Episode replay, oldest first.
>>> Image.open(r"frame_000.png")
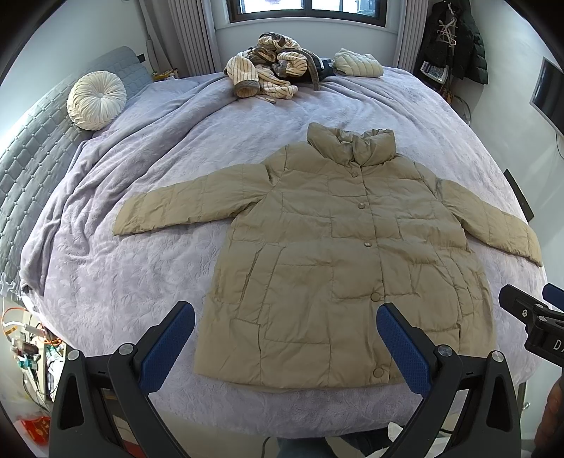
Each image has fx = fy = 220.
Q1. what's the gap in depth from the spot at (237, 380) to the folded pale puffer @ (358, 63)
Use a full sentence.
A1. Along the optical axis, the folded pale puffer @ (358, 63) is offset behind the spot at (237, 380) by 55.9 cm.

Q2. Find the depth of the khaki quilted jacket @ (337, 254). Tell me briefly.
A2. The khaki quilted jacket @ (337, 254) sits 35.6 cm from the camera.

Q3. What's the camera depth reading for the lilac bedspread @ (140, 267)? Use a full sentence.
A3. Seen from the camera, the lilac bedspread @ (140, 267) lies at a depth of 39.8 cm.

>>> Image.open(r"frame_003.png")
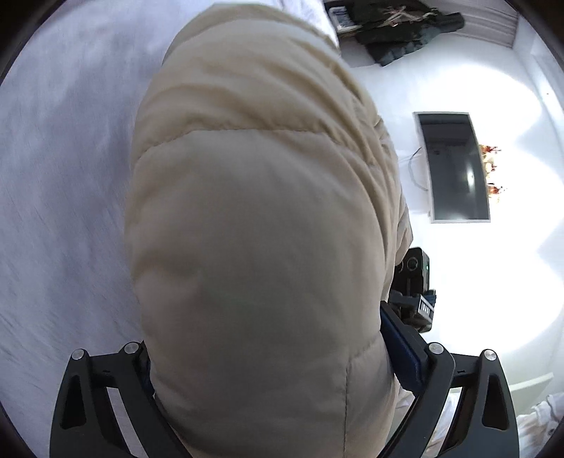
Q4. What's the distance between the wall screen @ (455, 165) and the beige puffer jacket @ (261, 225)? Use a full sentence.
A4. As the crow flies, the wall screen @ (455, 165) to the beige puffer jacket @ (261, 225) is 149.3 cm.

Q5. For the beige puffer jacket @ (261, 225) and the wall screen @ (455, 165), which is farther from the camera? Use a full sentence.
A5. Ranking the beige puffer jacket @ (261, 225) and the wall screen @ (455, 165) by depth, the farther comes out as the wall screen.

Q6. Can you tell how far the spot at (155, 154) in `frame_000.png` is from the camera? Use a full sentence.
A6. The distance from the camera to the spot at (155, 154) in `frame_000.png` comes out to 57.3 cm.

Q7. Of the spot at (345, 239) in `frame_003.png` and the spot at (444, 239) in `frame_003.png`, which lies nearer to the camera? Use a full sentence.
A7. In the depth comparison of the spot at (345, 239) in `frame_003.png` and the spot at (444, 239) in `frame_003.png`, the closer one is the spot at (345, 239) in `frame_003.png`.

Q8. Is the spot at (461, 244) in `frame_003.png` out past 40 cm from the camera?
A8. yes

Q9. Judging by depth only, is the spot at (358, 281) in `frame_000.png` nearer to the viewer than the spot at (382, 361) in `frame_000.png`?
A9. no

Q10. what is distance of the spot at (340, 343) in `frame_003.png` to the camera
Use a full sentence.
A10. From where the picture was taken, the spot at (340, 343) in `frame_003.png` is about 6.1 cm away.

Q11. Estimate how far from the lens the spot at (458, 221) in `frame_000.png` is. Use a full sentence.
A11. The distance between the lens and the spot at (458, 221) in `frame_000.png` is 37.5 cm.

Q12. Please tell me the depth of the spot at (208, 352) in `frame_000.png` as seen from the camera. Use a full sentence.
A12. The image puts the spot at (208, 352) in `frame_000.png` at a depth of 27.5 cm.

